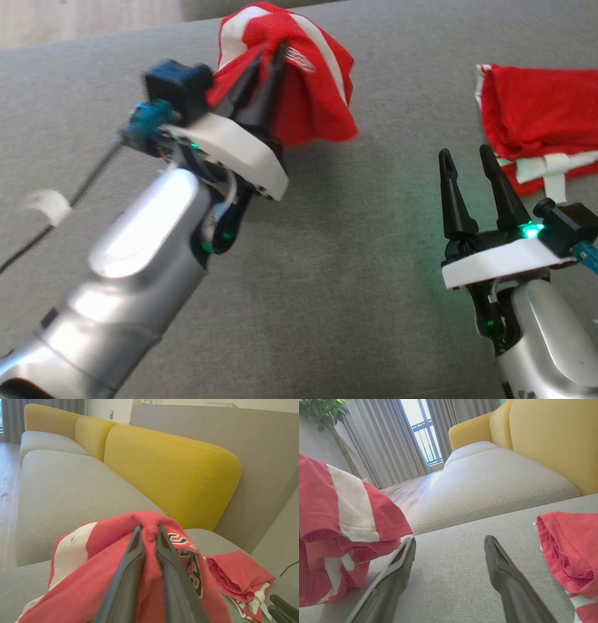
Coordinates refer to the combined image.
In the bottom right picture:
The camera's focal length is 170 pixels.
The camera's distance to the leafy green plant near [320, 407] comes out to 9.0 ft.
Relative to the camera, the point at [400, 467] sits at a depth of 12.5 ft.
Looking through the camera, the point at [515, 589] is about 0.2 ft away.
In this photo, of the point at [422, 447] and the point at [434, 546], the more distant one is the point at [422, 447].
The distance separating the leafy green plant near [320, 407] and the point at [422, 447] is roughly 6.0 ft.
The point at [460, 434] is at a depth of 8.6 ft.
